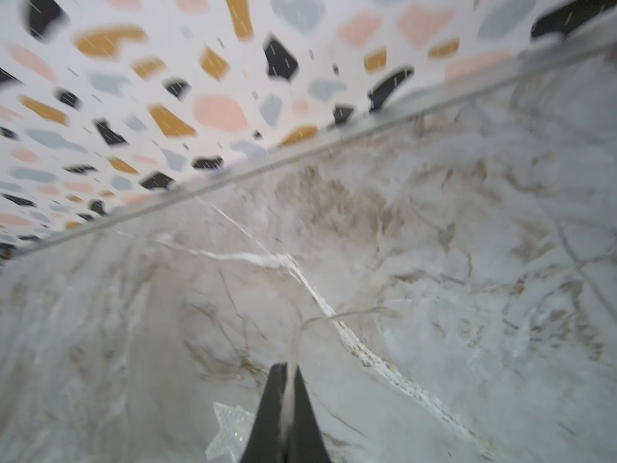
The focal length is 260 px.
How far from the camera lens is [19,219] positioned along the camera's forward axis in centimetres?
44.5

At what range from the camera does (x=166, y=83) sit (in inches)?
9.95

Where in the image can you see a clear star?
(229, 433)

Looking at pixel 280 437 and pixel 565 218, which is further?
pixel 565 218

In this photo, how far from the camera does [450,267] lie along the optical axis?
0.212 meters

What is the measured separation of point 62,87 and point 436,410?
428mm

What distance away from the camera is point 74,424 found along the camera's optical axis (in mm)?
294

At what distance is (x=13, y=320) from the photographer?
42.2cm

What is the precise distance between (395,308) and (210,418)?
0.196 metres

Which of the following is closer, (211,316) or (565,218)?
(565,218)

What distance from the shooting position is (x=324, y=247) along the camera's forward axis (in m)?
0.255

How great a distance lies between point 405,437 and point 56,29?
1.334 feet

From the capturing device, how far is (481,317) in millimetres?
195

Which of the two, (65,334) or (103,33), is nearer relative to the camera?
(103,33)

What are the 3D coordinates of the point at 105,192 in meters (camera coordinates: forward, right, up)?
(0.400, -0.339, 0.060)

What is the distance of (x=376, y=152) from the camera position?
267 mm

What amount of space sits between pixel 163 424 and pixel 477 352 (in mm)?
293

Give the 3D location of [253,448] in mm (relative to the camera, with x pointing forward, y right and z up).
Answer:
(59, -13, -47)
